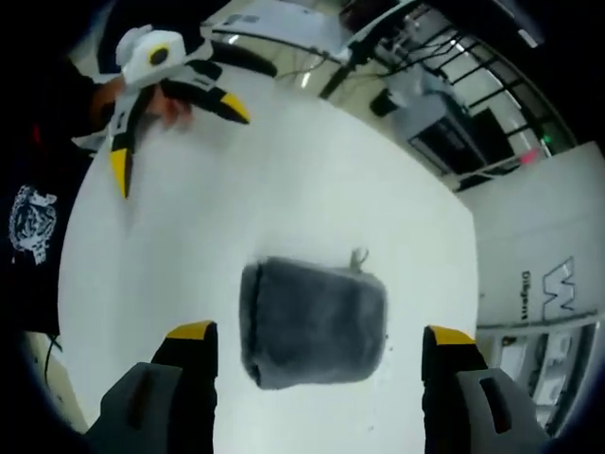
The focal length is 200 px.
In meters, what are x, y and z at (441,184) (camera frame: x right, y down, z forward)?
(0.444, -0.181, 0.590)

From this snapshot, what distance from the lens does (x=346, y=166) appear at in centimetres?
37.5

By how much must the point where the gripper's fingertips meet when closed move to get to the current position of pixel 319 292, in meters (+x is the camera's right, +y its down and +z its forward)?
(-0.007, 0.013, 0.109)

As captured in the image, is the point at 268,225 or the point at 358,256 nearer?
the point at 268,225

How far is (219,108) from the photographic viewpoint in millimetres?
188

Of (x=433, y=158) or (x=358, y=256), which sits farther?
(x=433, y=158)

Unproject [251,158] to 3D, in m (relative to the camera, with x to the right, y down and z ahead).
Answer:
(-0.100, -0.122, 0.286)

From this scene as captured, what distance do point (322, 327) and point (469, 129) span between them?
2453 millimetres

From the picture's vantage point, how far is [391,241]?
391 millimetres

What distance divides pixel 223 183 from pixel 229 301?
162mm

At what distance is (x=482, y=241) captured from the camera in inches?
70.56

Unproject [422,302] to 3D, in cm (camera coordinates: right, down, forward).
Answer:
(25.0, 15.5, 40.8)

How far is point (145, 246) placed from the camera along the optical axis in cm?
19.0

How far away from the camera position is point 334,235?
328mm

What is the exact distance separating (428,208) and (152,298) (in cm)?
63.1

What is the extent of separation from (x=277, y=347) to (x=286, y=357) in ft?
0.06

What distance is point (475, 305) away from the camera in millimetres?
592

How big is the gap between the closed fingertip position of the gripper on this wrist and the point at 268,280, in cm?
11.4

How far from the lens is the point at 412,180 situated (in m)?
0.49

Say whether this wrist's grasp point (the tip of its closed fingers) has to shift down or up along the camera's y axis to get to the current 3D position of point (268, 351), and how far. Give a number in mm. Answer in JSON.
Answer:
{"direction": "down", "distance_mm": 73}

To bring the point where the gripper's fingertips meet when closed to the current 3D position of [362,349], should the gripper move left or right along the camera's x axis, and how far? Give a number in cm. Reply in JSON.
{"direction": "right", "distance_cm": 5.3}

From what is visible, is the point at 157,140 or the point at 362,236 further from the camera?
the point at 362,236

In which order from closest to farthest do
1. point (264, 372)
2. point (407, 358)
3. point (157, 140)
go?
1. point (264, 372)
2. point (157, 140)
3. point (407, 358)

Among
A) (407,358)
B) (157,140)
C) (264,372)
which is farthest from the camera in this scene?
(407,358)

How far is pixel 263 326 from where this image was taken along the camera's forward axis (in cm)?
20.3

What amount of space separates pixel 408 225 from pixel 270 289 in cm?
35.3

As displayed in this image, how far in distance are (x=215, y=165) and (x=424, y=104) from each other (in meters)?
2.10
